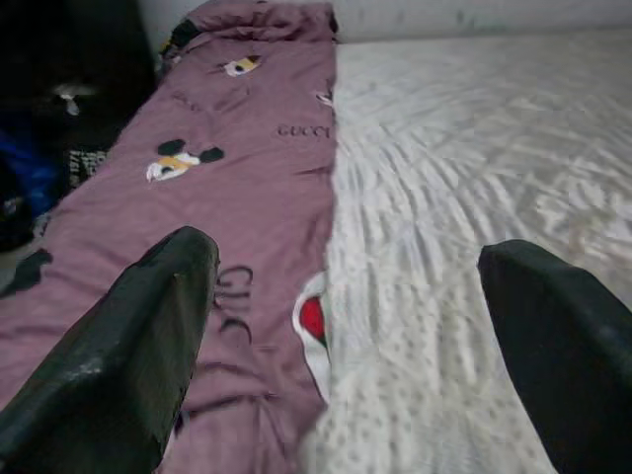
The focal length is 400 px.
Question: In this picture, how far from the camera is the spot at (208, 161)?
Options: 492 millimeters | 701 millimeters | 998 millimeters | 346 millimeters
Answer: 701 millimeters

Question: The spot at (495, 370) and the spot at (177, 201): distance?
Options: 2873 millimeters | 477 millimeters | 1578 millimeters | 867 millimeters
Answer: 477 millimeters

Question: Report the depth difference of the spot at (261, 47) with respect to the spot at (19, 332).
Options: 721 millimeters | 343 millimeters | 3190 millimeters | 1517 millimeters
Answer: 721 millimeters

Question: Determine whether the spot at (282, 264) is located at a distance greater than 1000 millimeters from the camera.
Options: Yes | No
Answer: No

Question: What distance is the spot at (177, 201) from the camera at?
Options: 328 millimeters | 608 millimeters
Answer: 608 millimeters

Question: How much is the distance from the spot at (208, 161) to the spot at (282, 264)?
Options: 675 millimeters | 310 millimeters
Answer: 310 millimeters

Question: In terms of depth, which comes first from the camera: the spot at (286, 157) or the spot at (495, 370)?
Options: the spot at (286, 157) | the spot at (495, 370)
Answer: the spot at (495, 370)

Question: What is the direct line distance between the spot at (261, 47) and the spot at (19, 332)?
Options: 970 millimeters | 595 millimeters
Answer: 970 millimeters

